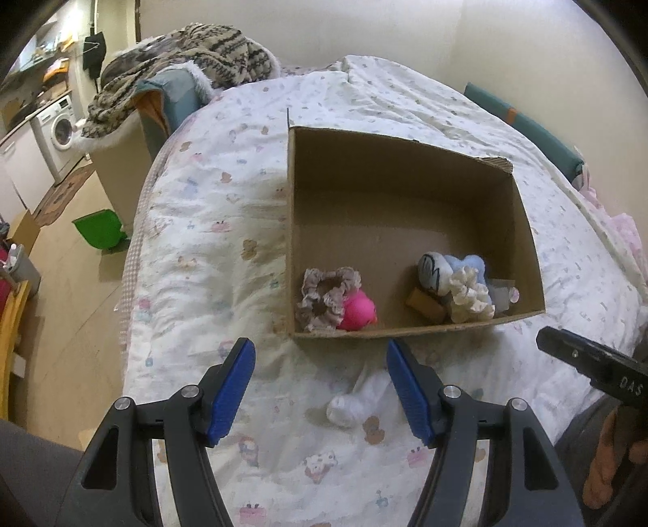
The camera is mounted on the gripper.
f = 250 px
How far is the spot at (304, 355) from where the picture was taken (cm)? Round it. Digits only.
=> 23
Please tell me the depth of the spot at (491, 336) as seen from the camera. [cm] Round it. Digits only.
=> 26
What's the camera's distance to the spot at (345, 358) (cm)? Round it. Digits only.
=> 23
